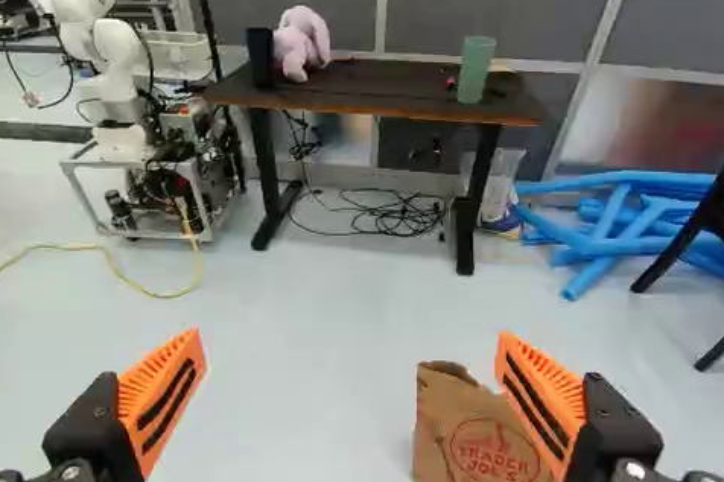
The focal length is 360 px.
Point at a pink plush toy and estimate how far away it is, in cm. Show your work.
Pixel: (303, 44)
Edge pixels: (302, 5), (302, 81)
Size in the image = 81 - 5 = 76 px
Actual size ≈ 27.2 cm
Depth = focal length × actual size / size in the image = 360 × 27.2 / 76 = 128.8 cm
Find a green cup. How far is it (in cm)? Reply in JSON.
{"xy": [476, 70], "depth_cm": 103.8}
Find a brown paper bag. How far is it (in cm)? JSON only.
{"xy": [461, 450], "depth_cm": 78.6}
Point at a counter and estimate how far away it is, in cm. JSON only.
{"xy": [384, 85], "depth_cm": 126.2}
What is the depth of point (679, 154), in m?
1.564
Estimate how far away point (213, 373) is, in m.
1.126
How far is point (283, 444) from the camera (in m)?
0.969
